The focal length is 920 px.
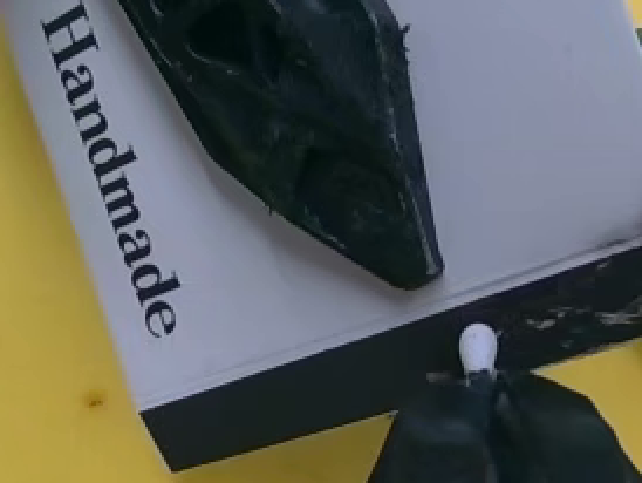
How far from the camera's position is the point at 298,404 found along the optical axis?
4.82 inches

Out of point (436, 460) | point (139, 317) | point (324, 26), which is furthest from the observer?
point (139, 317)

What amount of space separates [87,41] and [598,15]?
0.069 meters

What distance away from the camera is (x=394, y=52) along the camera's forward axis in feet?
0.357

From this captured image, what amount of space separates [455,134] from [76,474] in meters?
0.089

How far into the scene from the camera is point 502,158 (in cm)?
10.7

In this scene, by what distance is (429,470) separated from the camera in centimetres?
7.4

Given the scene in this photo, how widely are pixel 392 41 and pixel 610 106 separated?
1.04 inches

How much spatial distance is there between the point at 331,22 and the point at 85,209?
0.049 m

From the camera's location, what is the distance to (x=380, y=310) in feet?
0.379

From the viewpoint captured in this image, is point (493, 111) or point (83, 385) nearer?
point (493, 111)

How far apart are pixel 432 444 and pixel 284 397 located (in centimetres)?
4.9

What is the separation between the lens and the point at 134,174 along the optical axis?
0.426ft

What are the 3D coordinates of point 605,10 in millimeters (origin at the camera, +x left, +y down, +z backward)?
(-32, -26, -102)

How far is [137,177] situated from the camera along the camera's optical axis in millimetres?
130

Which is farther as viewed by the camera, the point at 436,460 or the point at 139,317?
the point at 139,317

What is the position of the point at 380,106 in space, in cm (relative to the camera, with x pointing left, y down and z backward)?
(-0.7, -1.5, -10.6)

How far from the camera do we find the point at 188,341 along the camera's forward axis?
128 mm

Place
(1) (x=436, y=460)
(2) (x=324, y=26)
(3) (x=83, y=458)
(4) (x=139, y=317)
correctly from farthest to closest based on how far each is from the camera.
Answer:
(3) (x=83, y=458)
(4) (x=139, y=317)
(2) (x=324, y=26)
(1) (x=436, y=460)

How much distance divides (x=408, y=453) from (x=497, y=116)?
47 mm

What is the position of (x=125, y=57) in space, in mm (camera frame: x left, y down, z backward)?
(26, -25, -128)

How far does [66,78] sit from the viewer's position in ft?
0.437

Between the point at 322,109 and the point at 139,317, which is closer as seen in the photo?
the point at 322,109
